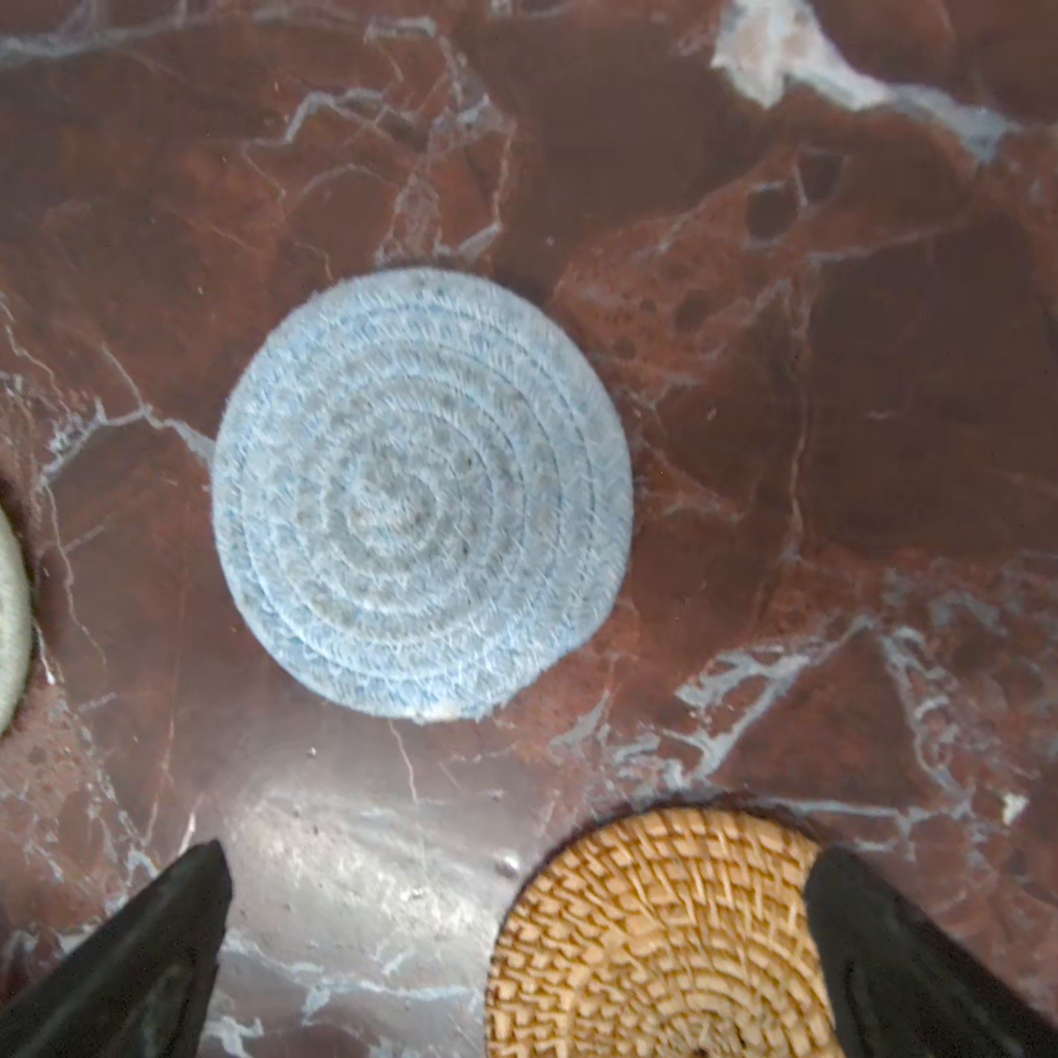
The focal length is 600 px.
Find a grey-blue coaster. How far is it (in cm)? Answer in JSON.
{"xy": [421, 457], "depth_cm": 14.8}
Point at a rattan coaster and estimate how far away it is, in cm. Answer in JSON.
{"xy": [657, 953], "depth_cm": 14.2}
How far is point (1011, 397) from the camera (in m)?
0.126
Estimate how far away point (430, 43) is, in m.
0.148
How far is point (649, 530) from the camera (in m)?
0.143
